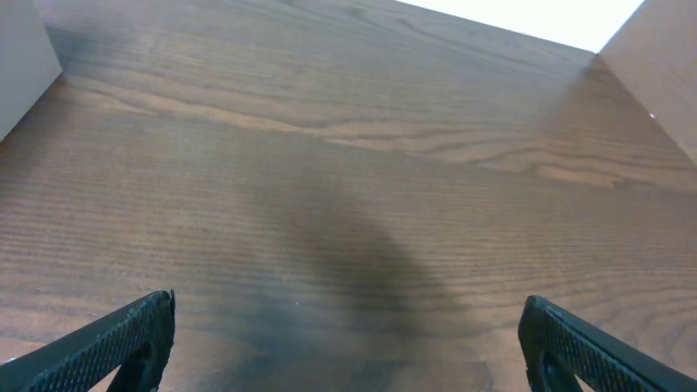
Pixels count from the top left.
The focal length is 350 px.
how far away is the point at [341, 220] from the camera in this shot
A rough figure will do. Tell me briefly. Its depth is about 27 cm.
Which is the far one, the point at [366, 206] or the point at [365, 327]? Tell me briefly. The more distant is the point at [366, 206].
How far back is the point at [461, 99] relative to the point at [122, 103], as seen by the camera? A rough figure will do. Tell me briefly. Close to 13 cm.
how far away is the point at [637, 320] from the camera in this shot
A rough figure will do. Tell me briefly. Maybe 28 cm.
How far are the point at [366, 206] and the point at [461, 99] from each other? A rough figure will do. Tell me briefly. Looks like 22 cm.
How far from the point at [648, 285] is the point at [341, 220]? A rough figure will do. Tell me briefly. I'd say 27 cm.
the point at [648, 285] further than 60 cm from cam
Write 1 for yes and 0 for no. 0
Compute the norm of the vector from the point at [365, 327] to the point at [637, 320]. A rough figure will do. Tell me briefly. Just about 23 cm.
